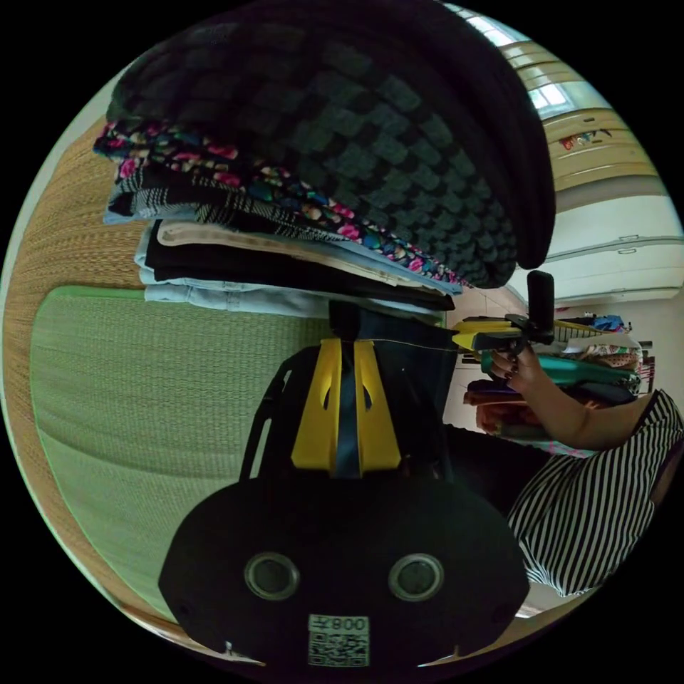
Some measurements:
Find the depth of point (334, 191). 117 millimeters.
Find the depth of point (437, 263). 230 millimeters.
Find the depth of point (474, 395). 966 millimeters.
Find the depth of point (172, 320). 213 millimeters.
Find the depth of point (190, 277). 178 millimeters.
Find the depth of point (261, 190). 101 millimeters.
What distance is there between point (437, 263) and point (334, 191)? 170 millimeters.
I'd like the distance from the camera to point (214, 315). 238 millimeters.
